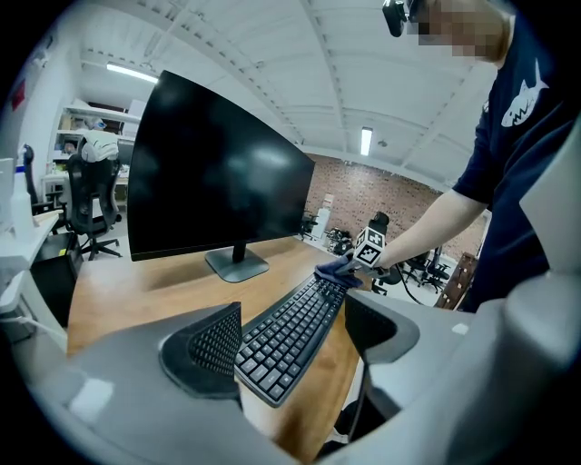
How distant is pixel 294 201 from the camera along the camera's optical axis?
56.4 centimetres

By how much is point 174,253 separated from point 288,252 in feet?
1.61

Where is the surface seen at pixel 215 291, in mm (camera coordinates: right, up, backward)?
(-197, -166, -310)

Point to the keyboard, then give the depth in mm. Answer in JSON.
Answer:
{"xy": [290, 331], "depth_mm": 247}

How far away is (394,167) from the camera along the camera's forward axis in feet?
10.52

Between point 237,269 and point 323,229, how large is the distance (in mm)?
3678

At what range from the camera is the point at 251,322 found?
0.24 metres

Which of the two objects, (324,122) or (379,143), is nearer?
(379,143)

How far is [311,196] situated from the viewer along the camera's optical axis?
4.33 metres

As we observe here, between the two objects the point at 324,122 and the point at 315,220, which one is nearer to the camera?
the point at 324,122

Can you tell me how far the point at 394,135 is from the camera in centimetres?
219.4

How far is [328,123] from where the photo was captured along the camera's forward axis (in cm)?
274.1

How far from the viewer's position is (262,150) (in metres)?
0.35

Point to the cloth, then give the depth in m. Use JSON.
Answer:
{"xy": [329, 272], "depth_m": 0.479}

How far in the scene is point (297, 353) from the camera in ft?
0.65

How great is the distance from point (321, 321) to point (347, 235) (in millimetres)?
3910

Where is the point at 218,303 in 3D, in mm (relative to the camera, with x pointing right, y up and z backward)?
(-175, -181, -280)

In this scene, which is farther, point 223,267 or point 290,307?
point 223,267

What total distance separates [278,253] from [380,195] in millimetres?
4054
